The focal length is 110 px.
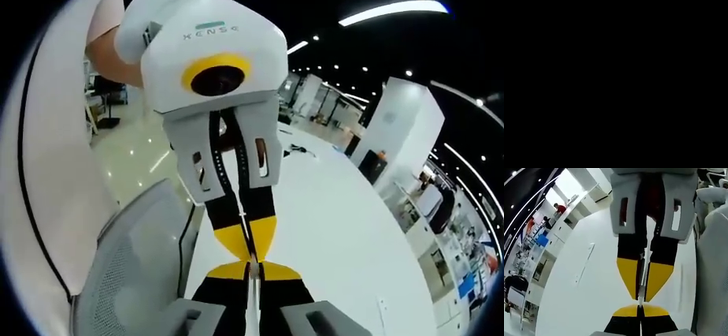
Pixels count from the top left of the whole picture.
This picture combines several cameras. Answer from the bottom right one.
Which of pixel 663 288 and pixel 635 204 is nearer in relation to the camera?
pixel 635 204

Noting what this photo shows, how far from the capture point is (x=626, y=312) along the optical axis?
0.085 m

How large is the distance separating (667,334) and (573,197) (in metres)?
5.588

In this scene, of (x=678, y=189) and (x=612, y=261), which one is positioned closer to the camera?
(x=678, y=189)

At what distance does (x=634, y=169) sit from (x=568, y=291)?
0.695 m

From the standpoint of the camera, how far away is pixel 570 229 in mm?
2471

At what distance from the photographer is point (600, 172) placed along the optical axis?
3544 mm

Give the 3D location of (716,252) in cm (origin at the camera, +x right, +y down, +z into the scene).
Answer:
(26.2, -0.1, 20.0)

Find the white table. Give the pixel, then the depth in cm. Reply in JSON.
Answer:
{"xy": [599, 300], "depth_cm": 43.7}

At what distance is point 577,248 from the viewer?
33.04 inches

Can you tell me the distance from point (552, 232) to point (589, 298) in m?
2.648

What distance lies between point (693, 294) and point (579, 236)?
94.9 centimetres

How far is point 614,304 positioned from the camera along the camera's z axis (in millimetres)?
384

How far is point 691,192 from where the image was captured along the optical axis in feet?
0.223

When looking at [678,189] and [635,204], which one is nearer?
[678,189]

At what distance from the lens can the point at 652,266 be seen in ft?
0.334

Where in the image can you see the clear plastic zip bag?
(643, 271)

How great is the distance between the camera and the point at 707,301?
7.85 inches

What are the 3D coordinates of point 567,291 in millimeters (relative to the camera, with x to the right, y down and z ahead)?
(-319, 241, 617)
